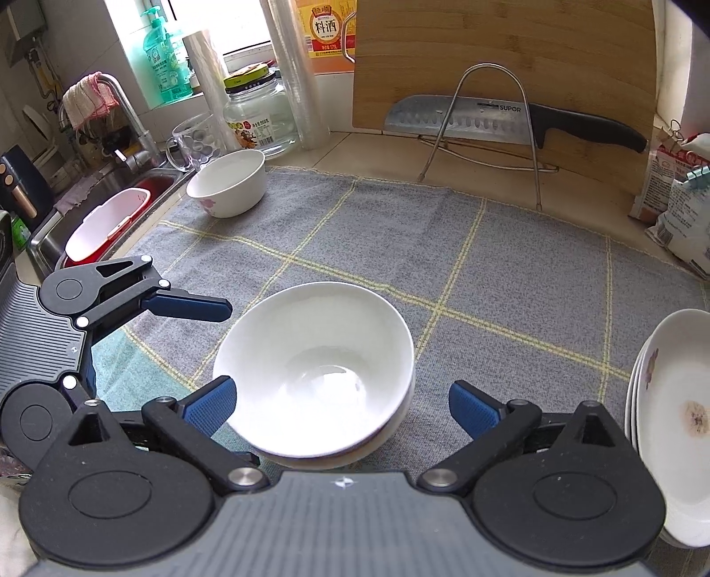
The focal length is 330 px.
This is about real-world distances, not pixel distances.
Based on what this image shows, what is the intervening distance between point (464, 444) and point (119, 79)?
3.530 feet

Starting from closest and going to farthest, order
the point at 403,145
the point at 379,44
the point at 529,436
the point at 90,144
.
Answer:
the point at 529,436
the point at 379,44
the point at 403,145
the point at 90,144

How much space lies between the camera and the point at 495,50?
0.241 meters

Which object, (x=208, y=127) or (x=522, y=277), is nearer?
(x=522, y=277)

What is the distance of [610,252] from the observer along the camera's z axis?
25.1 cm

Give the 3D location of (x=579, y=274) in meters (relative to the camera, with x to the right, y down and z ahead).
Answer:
(0.216, -0.026, 0.245)

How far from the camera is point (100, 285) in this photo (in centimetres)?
15.8

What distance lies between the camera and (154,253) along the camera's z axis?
0.391 metres

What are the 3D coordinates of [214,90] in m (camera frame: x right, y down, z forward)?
(-0.220, -0.364, 0.448)

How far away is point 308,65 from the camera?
37.8cm

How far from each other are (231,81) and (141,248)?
27.8cm

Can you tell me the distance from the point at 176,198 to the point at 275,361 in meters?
0.437

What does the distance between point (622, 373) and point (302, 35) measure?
0.527 m

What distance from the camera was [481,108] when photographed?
0.276 metres

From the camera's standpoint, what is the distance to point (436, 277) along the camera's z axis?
0.905 feet

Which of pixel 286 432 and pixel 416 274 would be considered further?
pixel 416 274

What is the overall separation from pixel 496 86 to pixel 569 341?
0.840 ft

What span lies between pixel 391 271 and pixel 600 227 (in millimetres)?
244

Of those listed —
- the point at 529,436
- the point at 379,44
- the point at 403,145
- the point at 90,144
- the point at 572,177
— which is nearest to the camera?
the point at 529,436

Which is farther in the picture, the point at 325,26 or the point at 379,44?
the point at 325,26

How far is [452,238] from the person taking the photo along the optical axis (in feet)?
0.987

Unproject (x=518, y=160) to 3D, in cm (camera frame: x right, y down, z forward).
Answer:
(23.3, -19.1, 36.6)

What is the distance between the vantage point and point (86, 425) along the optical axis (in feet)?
0.220
